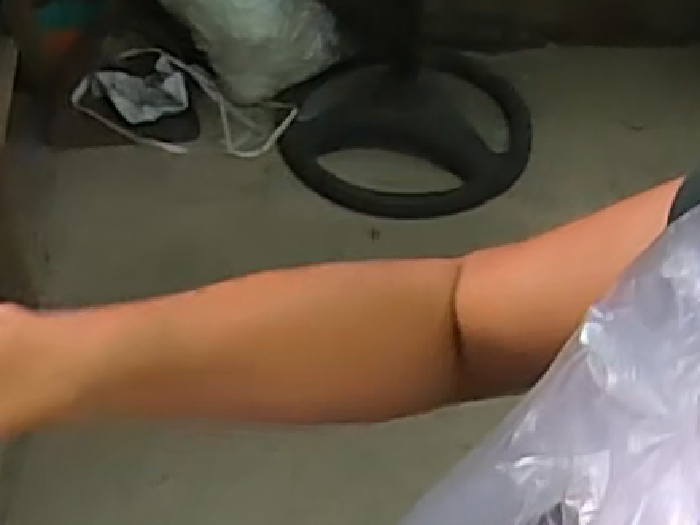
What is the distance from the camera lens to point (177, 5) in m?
1.697

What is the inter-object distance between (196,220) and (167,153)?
5.97 inches

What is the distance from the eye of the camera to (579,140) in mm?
1709

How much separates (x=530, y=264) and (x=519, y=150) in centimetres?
131.5

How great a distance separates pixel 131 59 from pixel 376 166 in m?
0.488

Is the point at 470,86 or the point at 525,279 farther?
the point at 470,86

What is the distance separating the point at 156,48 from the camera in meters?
1.732

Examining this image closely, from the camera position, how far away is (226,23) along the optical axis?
5.236 feet

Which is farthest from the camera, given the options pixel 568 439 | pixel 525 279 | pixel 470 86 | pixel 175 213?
pixel 470 86

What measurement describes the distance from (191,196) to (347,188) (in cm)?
25.2

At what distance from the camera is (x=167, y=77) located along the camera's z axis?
65.05 inches

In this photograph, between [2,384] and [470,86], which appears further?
[470,86]

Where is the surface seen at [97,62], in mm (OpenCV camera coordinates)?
(-451, -357, 1758)

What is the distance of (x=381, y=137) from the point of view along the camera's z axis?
5.355 ft

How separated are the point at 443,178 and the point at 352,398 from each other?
1269mm

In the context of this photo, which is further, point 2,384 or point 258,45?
point 258,45

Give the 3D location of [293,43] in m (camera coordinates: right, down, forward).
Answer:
(-0.094, -0.364, 1.637)

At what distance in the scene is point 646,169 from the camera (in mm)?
1804

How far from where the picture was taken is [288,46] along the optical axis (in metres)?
1.635

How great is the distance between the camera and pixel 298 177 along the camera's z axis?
160.3 centimetres

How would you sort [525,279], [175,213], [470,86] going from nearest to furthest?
[525,279]
[175,213]
[470,86]

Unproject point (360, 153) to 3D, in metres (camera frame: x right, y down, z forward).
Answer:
(0.017, -0.181, 1.632)

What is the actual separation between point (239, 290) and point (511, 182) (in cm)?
130.3
